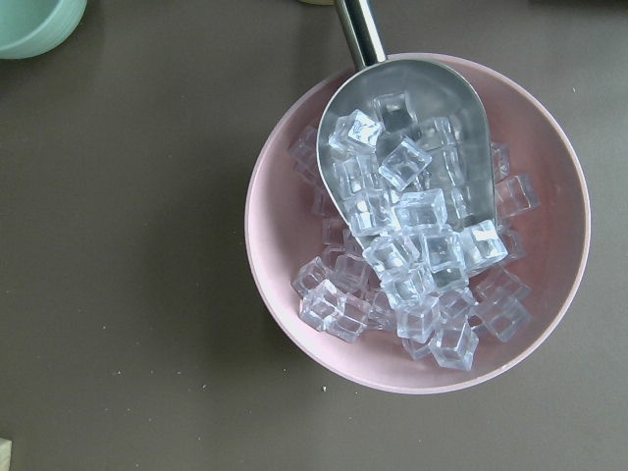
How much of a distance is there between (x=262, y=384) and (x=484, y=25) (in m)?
0.338

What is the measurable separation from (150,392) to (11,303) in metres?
0.144

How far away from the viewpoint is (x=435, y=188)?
0.879ft

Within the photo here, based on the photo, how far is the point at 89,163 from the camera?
15.13 inches

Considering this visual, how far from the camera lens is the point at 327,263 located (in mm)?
330

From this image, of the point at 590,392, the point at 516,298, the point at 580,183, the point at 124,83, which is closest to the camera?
the point at 580,183

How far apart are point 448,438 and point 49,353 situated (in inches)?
13.24

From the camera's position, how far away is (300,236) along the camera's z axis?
33.9 centimetres

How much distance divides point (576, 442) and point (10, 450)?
46.2cm

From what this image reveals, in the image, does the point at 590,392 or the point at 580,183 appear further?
the point at 590,392

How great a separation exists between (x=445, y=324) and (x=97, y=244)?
0.287m

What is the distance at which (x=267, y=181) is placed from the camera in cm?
28.6

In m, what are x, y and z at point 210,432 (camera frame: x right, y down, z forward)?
(-0.086, 0.162, 0.371)

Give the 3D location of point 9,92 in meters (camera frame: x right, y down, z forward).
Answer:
(-0.265, -0.123, 0.392)

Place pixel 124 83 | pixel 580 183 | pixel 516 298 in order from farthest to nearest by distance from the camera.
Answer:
1. pixel 124 83
2. pixel 516 298
3. pixel 580 183

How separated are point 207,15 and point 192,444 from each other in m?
0.356

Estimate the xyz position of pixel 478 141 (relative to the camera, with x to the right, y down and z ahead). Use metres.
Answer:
(0.096, -0.055, 0.268)

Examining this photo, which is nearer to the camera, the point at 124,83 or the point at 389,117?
the point at 389,117

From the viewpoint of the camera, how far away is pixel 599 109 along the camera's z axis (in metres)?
0.351

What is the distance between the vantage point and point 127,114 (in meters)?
0.383

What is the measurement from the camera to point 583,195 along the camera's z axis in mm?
260

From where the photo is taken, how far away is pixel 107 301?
14.98 inches

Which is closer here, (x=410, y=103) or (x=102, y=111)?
(x=410, y=103)
